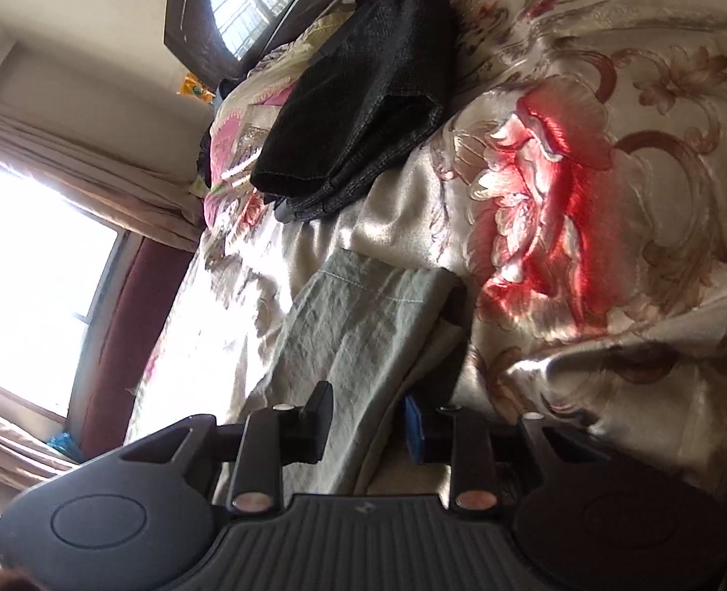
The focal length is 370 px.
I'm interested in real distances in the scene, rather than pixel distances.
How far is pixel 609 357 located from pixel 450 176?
11.5 cm

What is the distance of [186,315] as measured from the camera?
807mm

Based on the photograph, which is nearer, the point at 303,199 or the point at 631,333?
the point at 631,333

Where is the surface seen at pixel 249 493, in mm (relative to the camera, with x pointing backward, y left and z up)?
(-57, 19, -34)

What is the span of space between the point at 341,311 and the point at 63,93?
2628mm

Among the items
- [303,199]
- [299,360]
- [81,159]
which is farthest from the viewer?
[81,159]

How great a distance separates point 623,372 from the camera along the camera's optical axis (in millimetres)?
79

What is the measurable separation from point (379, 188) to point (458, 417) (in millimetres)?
180

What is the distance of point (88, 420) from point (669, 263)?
2642mm

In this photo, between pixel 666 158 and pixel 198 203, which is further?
pixel 198 203

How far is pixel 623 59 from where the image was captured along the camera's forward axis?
0.084 metres

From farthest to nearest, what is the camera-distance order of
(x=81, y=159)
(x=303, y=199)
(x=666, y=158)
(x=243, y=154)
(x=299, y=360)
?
(x=81, y=159)
(x=243, y=154)
(x=303, y=199)
(x=299, y=360)
(x=666, y=158)

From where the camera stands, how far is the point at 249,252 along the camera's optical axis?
0.580 m

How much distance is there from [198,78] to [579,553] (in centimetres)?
164.9

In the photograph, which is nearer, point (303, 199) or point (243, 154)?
point (303, 199)

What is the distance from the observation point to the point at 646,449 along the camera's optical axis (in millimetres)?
67

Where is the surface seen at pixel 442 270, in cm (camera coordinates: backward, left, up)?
(-14.6, -3.1, 1.0)

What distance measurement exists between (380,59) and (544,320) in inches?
10.42

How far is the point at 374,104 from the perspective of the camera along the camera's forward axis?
0.207 metres

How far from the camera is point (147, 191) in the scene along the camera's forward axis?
74.21 inches

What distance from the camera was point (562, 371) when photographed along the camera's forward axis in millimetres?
91

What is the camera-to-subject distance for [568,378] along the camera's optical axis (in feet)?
0.294

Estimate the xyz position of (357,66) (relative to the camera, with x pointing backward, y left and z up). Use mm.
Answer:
(-290, 4, 199)
